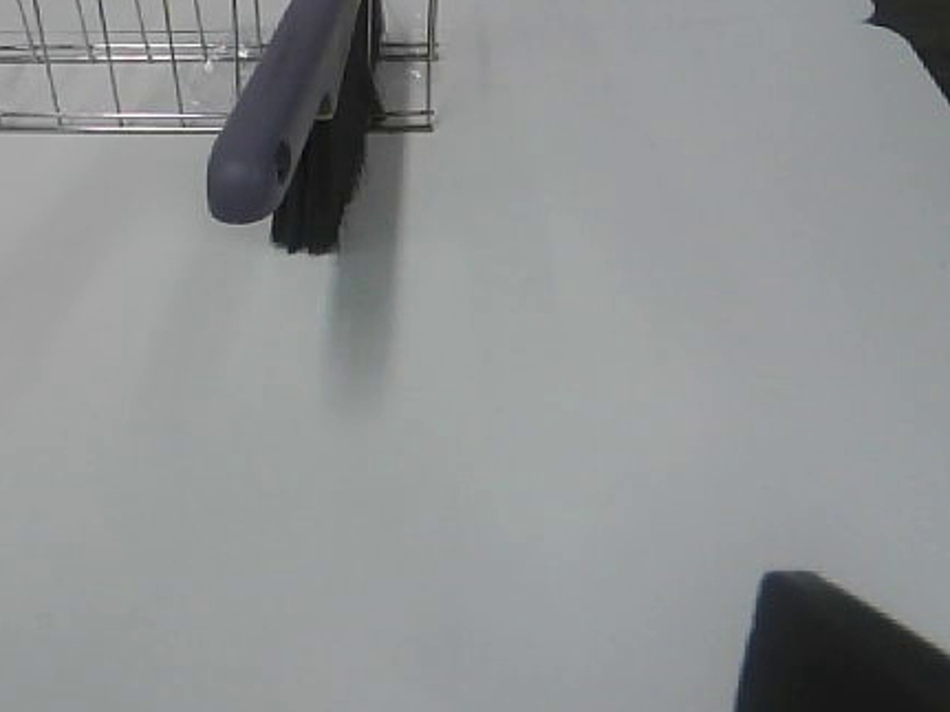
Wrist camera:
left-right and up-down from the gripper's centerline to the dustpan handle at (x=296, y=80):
left by 8 mm / up by 20 mm
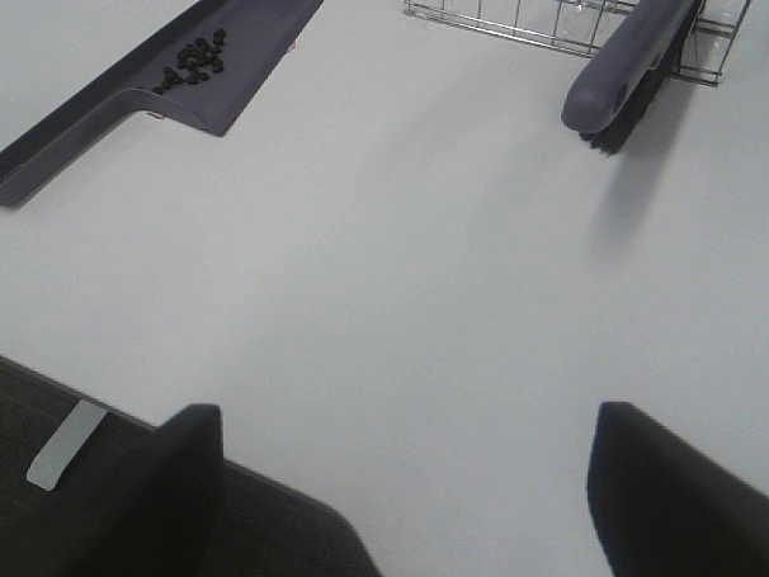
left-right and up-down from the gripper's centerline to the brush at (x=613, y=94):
right by 117 mm / up by 45 mm
